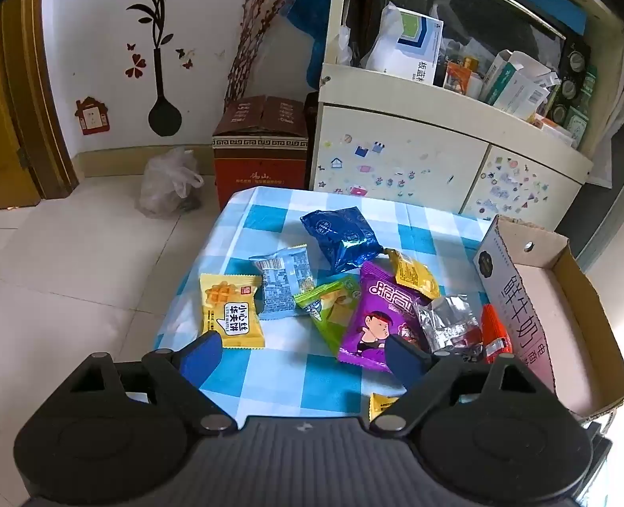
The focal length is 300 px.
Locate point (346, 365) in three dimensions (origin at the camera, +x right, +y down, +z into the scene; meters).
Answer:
(0.034, 0.107, 0.266)

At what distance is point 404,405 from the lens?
67 millimetres

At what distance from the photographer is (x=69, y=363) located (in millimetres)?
454

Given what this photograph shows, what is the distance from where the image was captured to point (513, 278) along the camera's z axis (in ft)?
0.943

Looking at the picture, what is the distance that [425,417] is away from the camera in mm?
63

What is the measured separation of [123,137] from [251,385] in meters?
1.030

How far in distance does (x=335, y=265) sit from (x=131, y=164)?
982 mm

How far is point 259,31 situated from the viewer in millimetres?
613

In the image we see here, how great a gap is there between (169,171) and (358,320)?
66.2 cm

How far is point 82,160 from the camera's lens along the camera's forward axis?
87.8cm

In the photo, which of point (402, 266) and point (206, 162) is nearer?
point (402, 266)

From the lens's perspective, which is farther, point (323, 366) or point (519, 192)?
point (519, 192)

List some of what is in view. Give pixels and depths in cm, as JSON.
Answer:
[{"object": "purple packet", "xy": [375, 317], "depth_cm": 25.3}, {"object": "cardboard box", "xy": [550, 305], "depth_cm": 33.1}, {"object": "pale blue packet", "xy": [284, 285], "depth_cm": 30.5}, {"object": "green packet", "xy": [332, 309], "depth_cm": 29.0}, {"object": "dark blue bag", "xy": [340, 238], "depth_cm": 32.6}, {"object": "silver wrapper", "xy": [449, 322], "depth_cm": 25.1}]

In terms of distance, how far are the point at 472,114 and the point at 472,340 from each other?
31.0 centimetres

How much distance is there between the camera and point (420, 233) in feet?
1.365

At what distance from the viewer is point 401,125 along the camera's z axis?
37.5cm

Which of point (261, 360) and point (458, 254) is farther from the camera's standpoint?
point (458, 254)

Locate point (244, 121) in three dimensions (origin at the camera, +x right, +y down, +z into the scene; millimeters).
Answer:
(-146, -291, 594)
